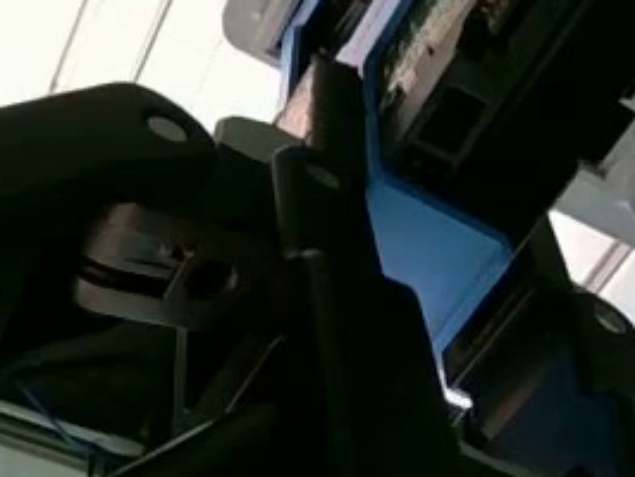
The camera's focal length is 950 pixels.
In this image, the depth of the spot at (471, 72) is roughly 121 mm.
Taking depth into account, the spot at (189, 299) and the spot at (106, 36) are 212 mm apart.
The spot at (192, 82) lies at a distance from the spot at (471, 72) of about 199 mm.
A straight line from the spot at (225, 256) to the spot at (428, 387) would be 32 mm long.
